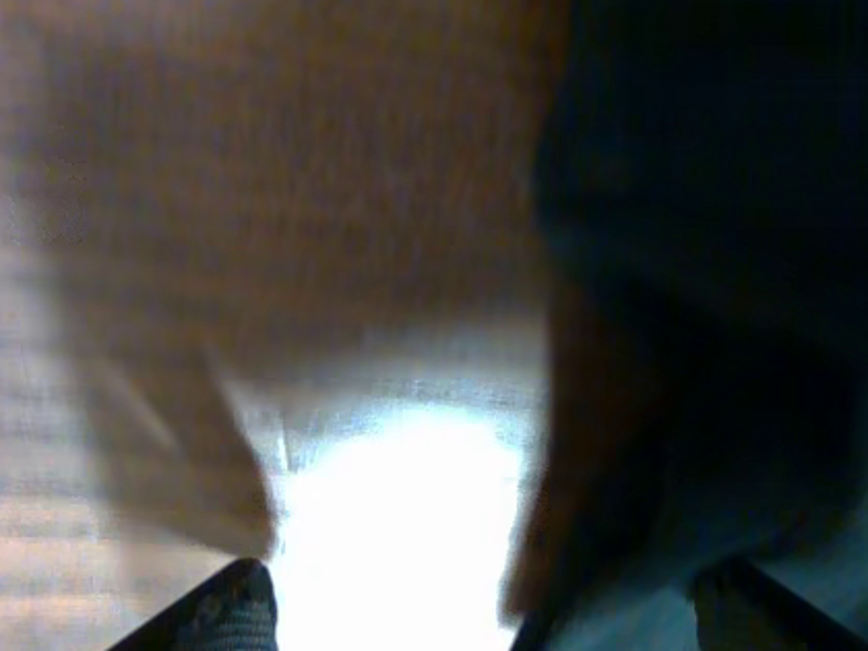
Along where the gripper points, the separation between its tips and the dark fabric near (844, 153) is 0.020 metres.
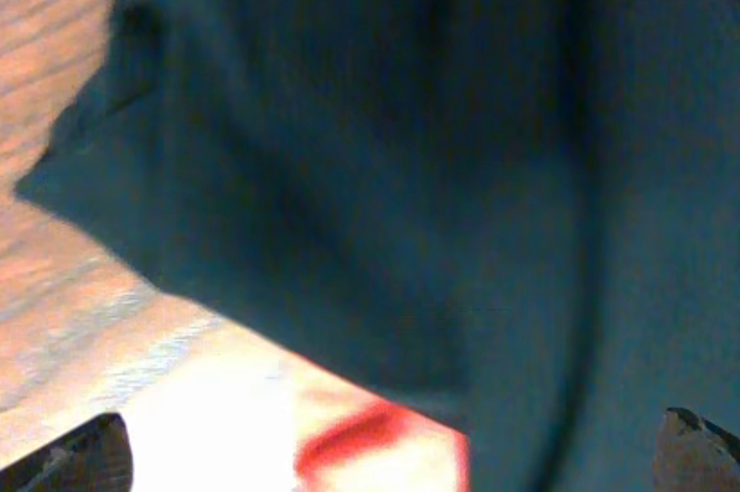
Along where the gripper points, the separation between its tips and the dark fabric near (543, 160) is 0.092 metres.
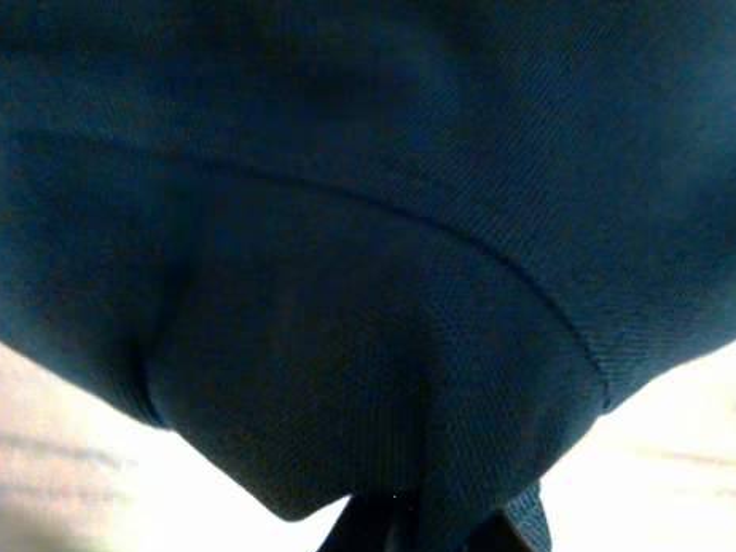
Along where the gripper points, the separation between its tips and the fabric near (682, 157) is 0.068 metres.
